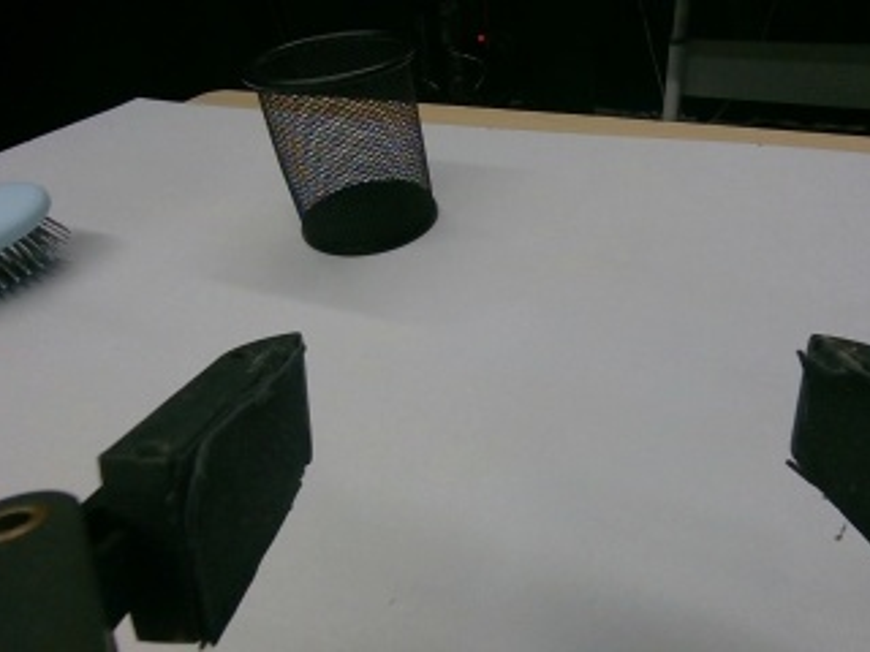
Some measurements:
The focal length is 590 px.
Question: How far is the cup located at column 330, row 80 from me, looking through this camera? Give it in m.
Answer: 0.271

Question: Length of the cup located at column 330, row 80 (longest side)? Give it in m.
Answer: 0.124

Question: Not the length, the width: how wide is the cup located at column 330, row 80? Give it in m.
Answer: 0.073

